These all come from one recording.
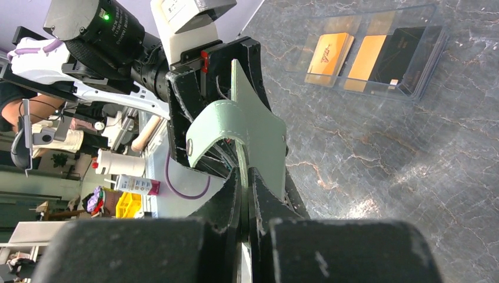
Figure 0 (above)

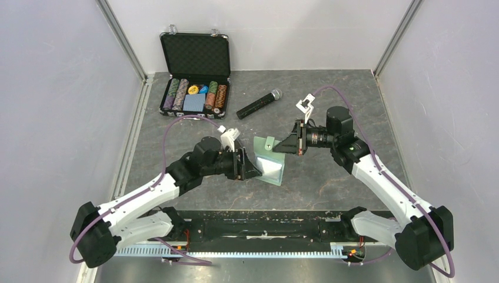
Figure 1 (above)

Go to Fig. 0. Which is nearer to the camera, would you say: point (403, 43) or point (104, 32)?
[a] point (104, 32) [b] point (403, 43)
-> a
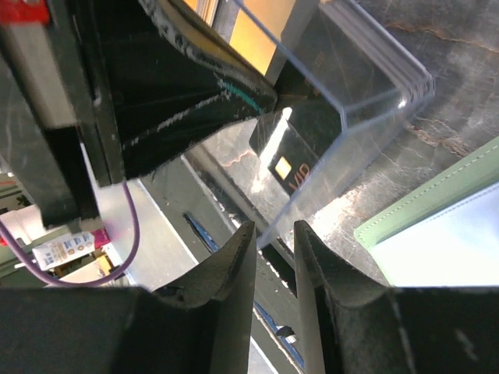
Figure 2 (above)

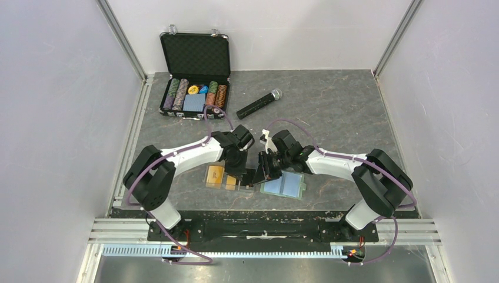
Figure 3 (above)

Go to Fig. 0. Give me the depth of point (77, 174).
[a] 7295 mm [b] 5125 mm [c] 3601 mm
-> b
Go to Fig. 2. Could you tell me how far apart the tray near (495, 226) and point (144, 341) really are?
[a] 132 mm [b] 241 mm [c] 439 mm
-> a
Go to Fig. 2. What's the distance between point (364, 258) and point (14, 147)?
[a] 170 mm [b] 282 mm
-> a
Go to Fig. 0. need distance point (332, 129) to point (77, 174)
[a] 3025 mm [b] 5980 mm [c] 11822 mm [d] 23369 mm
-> b
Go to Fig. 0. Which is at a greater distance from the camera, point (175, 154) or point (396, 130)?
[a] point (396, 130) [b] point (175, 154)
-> a
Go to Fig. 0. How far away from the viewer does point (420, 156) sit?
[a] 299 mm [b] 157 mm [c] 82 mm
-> a
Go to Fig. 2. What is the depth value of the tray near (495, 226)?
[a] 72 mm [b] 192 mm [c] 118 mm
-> c
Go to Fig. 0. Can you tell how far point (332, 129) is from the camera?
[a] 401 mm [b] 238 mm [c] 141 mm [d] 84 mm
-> a
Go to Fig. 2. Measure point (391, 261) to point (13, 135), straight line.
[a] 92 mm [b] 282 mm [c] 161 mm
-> c
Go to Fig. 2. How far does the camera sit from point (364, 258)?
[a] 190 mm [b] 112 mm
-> a
